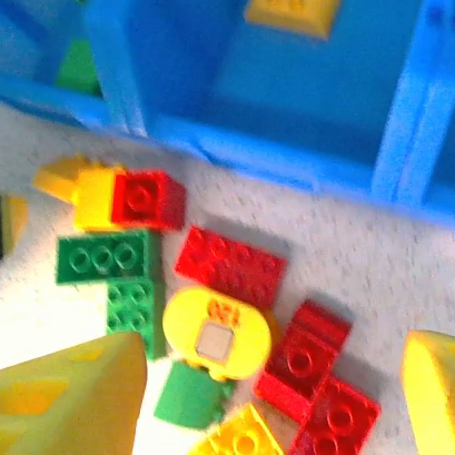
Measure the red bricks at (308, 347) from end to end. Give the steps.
Actual size ≈ 6.0 cm
Opposite edges: (276, 407), (329, 310)
Apparent size = √((329 - 276)² + (407 - 310)²) = 111 px
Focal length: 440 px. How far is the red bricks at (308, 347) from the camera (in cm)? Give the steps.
Depth = focal length × actual size / apparent size = 440 × 6.0 / 111 = 23.8 cm
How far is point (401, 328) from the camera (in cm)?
25.0
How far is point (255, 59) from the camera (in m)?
0.307
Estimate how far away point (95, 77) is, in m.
0.291
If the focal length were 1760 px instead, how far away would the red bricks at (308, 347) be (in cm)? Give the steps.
Depth = focal length × actual size / apparent size = 1760 × 6.0 / 111 = 95.1 cm
